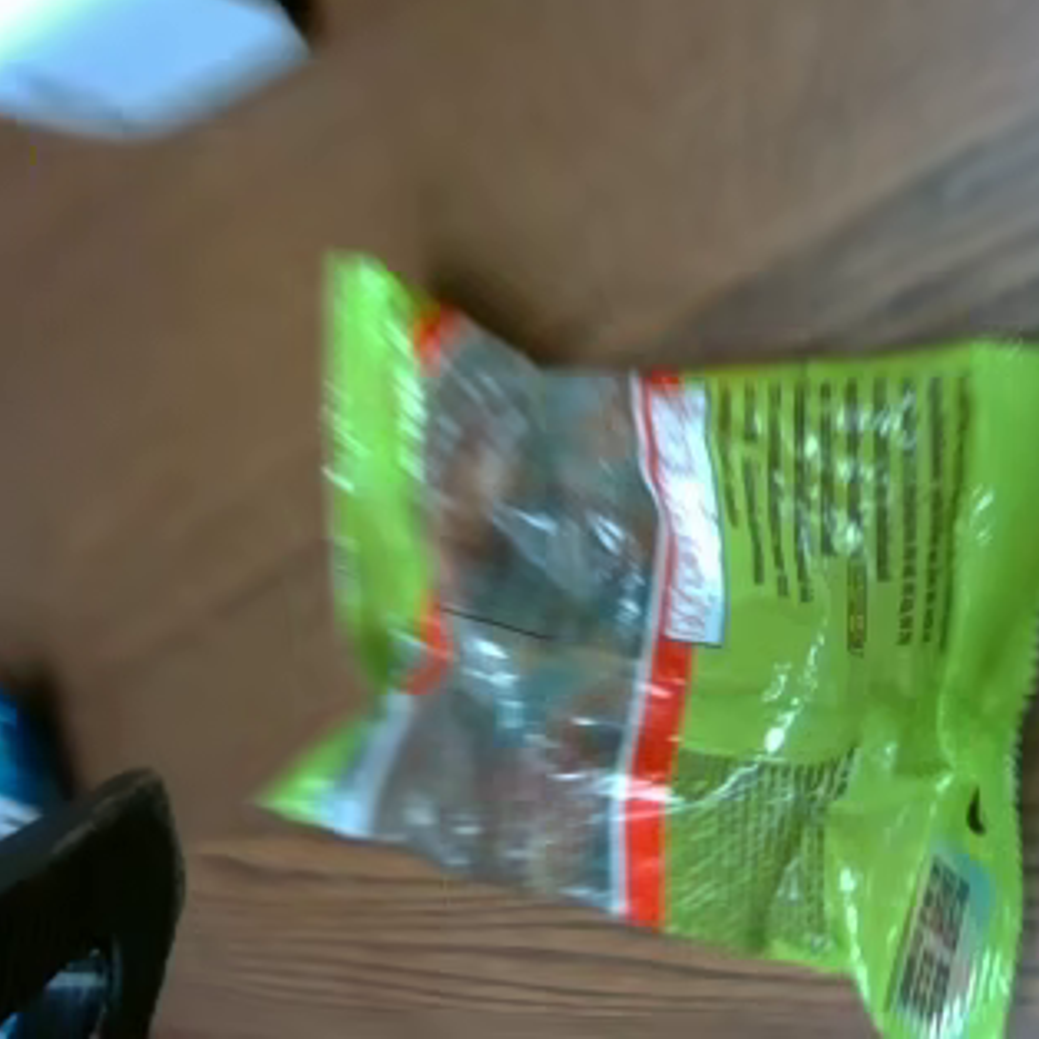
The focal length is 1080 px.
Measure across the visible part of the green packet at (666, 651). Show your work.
Real size ≈ 15.8 cm
Edges: (339, 610), (1028, 698)
Apparent size = √((1028 - 339)² + (698 - 610)²) = 695 px
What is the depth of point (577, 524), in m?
0.23
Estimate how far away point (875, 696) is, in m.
0.20
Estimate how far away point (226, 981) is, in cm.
37.8
